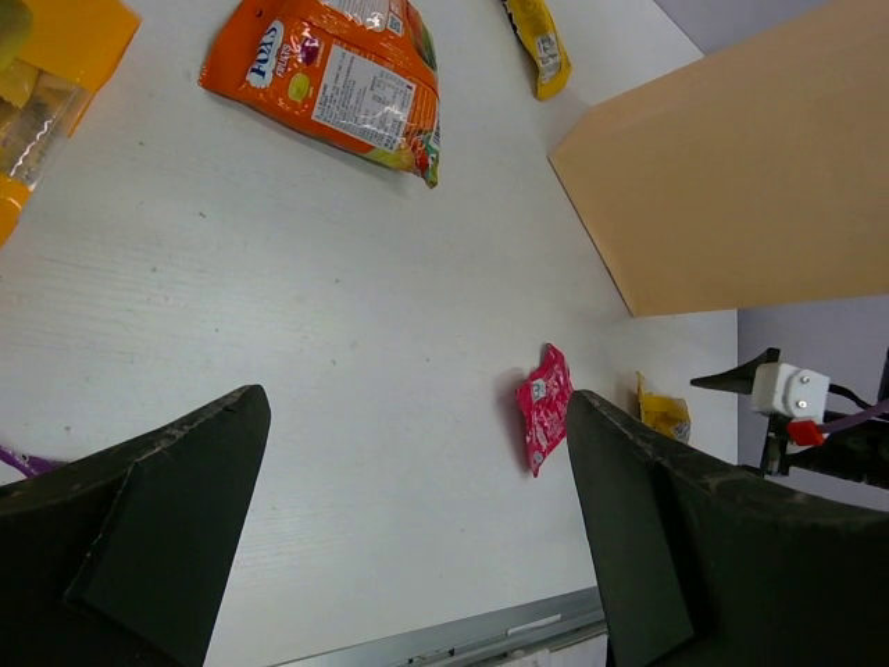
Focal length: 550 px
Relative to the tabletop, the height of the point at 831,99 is 22.7 centimeters.
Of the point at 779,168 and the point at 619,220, the point at 619,220 is lower.
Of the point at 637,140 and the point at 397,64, the point at 637,140 is higher.
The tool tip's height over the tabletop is 20.8 centimeters.
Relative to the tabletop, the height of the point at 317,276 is 0.0 centimeters.
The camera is 32.7 centimeters above the tabletop.
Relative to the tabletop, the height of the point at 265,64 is 2.4 centimeters.
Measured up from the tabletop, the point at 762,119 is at 18.5 centimeters.
